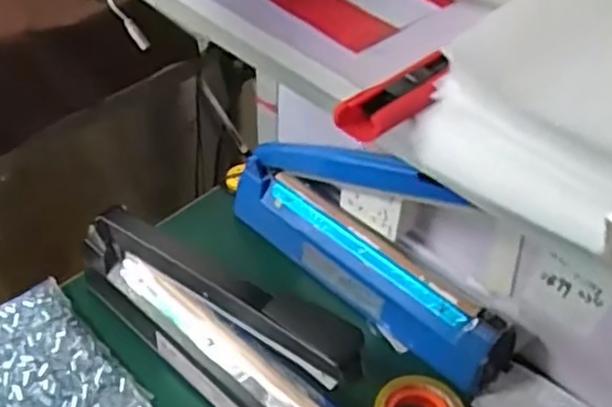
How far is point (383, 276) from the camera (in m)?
0.762
